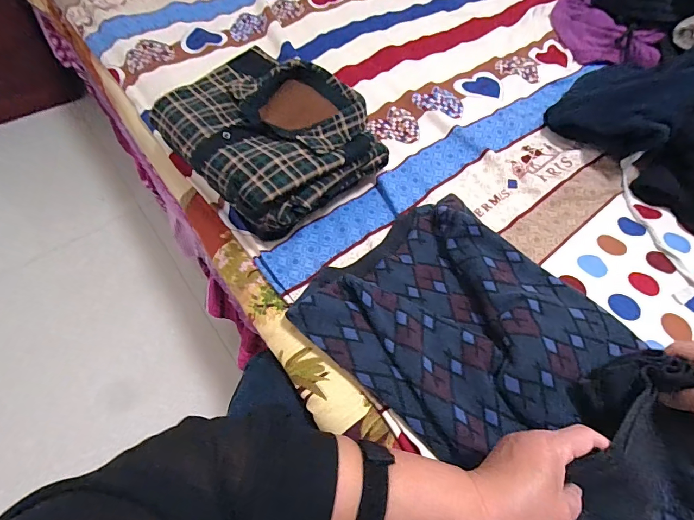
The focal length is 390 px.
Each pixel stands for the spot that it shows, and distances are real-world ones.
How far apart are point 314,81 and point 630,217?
552 mm

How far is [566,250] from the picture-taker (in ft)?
1.881

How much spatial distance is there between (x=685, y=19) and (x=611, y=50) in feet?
0.544

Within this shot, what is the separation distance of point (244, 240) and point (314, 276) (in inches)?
4.76

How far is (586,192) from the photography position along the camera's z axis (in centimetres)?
63.6

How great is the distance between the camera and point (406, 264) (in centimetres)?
54.2

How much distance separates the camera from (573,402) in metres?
0.409

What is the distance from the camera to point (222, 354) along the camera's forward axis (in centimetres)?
100.7

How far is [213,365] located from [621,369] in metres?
0.875

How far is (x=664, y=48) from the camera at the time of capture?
0.881m

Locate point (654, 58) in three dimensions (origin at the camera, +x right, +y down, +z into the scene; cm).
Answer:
(65.7, -43.1, 83.0)

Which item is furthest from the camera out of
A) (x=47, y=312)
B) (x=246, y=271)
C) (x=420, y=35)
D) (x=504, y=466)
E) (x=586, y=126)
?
(x=47, y=312)

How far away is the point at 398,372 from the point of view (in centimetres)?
44.8

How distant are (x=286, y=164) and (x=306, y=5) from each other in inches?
25.05

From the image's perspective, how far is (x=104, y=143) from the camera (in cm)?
131.8

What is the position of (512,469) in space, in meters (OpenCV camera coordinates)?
(0.129, 0.163, 0.302)

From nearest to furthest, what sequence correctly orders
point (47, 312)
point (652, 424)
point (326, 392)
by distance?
1. point (652, 424)
2. point (326, 392)
3. point (47, 312)

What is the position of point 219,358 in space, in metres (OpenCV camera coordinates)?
(-0.328, 0.254, 1.001)

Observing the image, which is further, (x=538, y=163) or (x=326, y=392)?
(x=538, y=163)

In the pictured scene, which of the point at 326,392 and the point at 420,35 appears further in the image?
the point at 420,35

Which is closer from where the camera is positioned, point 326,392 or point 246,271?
point 326,392

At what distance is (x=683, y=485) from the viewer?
0.349m

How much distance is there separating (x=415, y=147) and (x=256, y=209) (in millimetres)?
322
